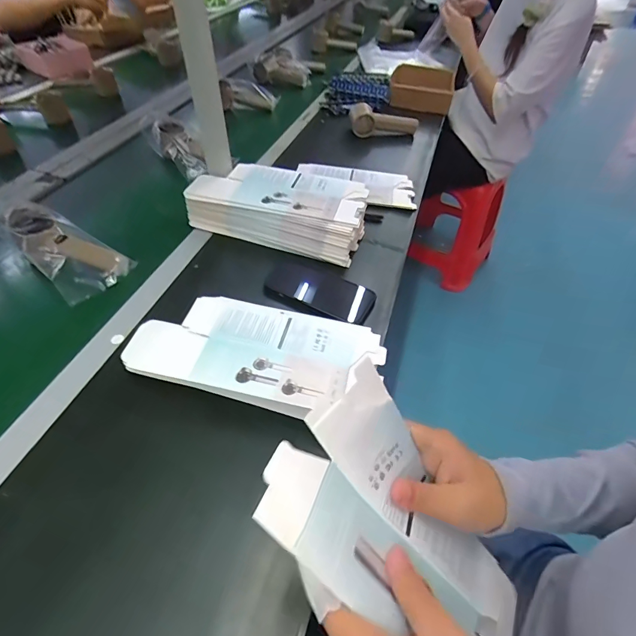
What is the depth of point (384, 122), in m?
0.921
